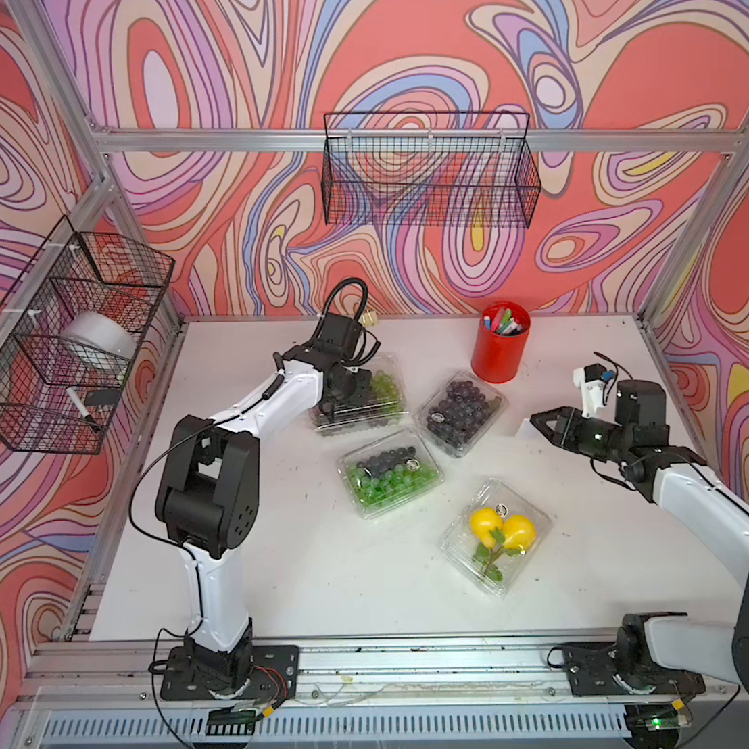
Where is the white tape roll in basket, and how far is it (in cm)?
(102, 332), 75.4 cm
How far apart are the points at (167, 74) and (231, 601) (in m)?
0.838
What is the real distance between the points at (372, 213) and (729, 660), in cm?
91.9
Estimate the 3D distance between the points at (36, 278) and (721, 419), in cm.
126.0
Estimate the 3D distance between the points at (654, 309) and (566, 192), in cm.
41.6
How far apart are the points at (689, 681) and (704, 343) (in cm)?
65.0
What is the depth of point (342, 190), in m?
1.024
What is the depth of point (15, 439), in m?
0.689
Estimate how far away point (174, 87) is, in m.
0.858
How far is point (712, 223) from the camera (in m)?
1.025
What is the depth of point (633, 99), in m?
0.877
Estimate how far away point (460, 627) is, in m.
0.802
